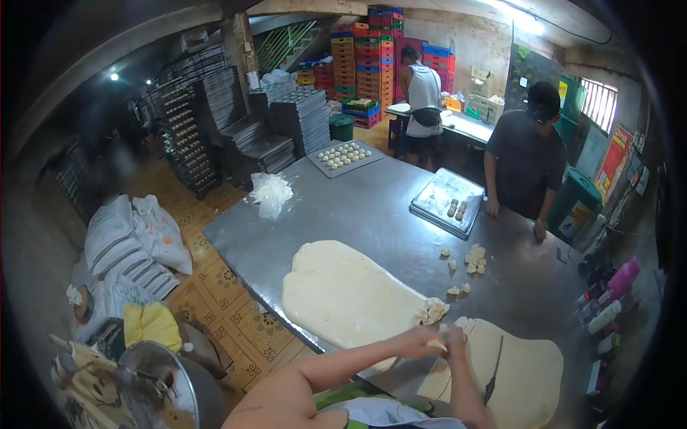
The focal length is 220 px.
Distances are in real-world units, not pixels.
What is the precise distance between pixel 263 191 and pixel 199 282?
4.288 ft

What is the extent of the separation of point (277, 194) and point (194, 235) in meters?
1.747

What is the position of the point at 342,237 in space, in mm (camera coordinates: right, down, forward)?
(24, 89, 991)

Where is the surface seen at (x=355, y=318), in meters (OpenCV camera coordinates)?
(0.065, 0.347, 0.699)

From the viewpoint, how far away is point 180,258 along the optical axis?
1663 mm

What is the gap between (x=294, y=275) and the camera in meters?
0.827

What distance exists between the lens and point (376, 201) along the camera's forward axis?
1140 mm

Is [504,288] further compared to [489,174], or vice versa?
[489,174]

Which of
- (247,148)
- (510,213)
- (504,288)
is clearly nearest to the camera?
(504,288)

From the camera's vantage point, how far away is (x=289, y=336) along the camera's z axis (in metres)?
1.423

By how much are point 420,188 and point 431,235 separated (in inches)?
13.12

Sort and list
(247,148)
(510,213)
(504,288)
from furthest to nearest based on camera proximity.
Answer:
(247,148) > (510,213) > (504,288)

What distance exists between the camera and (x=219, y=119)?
6.591 ft

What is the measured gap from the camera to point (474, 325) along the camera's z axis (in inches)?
23.94

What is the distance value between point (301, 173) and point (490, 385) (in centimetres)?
144.6

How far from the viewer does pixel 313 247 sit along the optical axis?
3.037 feet

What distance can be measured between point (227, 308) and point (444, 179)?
1914 mm

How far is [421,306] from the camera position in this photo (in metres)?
0.698

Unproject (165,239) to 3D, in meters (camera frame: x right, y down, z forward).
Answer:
(-1.654, 0.204, 1.646)

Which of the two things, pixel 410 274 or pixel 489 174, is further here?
pixel 489 174

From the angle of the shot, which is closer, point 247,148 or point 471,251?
point 471,251

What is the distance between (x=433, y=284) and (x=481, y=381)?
452 millimetres

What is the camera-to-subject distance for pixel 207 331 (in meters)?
1.412
